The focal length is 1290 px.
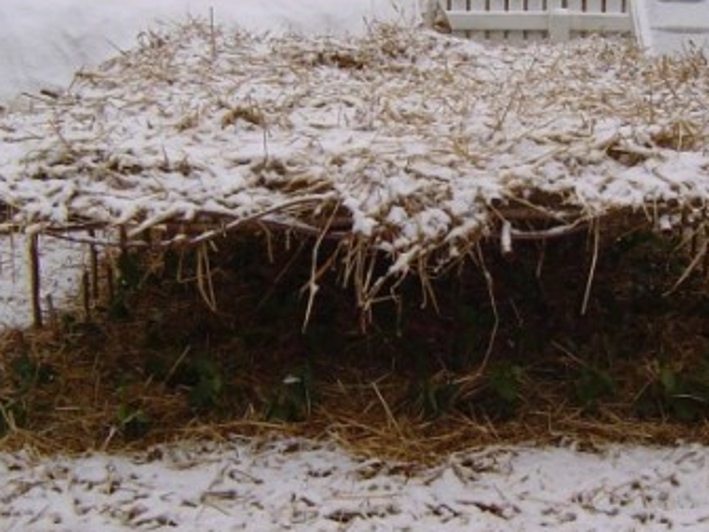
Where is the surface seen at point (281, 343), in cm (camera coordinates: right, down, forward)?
(-28, 30, 502)

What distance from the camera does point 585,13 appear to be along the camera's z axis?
1131cm

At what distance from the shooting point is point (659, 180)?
3.85 meters

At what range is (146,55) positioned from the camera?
21.6 feet

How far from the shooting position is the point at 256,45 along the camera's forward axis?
22.7 ft

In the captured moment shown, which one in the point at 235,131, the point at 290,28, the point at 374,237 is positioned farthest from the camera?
the point at 290,28

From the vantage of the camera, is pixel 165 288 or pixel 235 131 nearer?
pixel 235 131

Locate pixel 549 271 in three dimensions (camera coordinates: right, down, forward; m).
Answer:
(0.83, 0.02, 5.42)

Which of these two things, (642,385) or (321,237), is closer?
(321,237)

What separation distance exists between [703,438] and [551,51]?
11.2ft

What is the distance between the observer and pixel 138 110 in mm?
4958

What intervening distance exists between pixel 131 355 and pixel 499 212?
1.87 m

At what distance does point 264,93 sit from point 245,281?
84 cm

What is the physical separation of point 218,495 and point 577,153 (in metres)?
1.53

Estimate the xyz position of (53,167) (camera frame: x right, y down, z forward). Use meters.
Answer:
(-0.96, -0.31, 4.16)

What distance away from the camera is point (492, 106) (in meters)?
4.80

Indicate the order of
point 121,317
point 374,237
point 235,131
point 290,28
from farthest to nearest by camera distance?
point 290,28 → point 121,317 → point 235,131 → point 374,237

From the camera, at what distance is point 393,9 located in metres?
9.83

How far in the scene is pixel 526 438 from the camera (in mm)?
4241

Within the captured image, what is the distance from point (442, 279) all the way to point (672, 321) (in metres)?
0.96

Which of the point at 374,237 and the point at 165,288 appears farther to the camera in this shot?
the point at 165,288

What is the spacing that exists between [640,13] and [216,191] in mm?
7099

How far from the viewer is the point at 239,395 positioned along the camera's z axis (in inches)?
181
